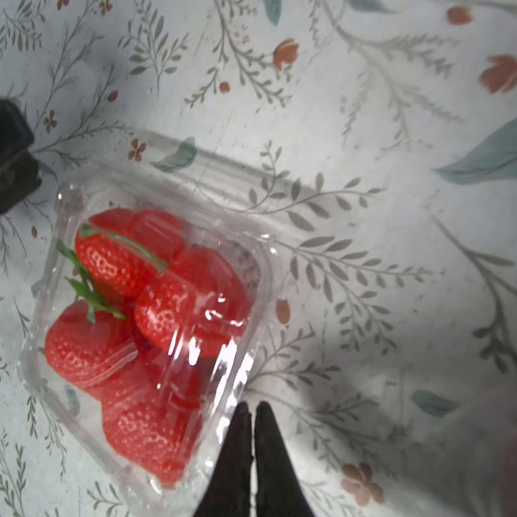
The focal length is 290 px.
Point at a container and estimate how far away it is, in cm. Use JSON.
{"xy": [152, 291], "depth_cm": 10.9}
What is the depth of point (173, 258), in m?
0.113
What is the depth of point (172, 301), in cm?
10.5
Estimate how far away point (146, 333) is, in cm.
10.8
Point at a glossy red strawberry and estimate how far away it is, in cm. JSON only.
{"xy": [88, 350], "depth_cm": 11.4}
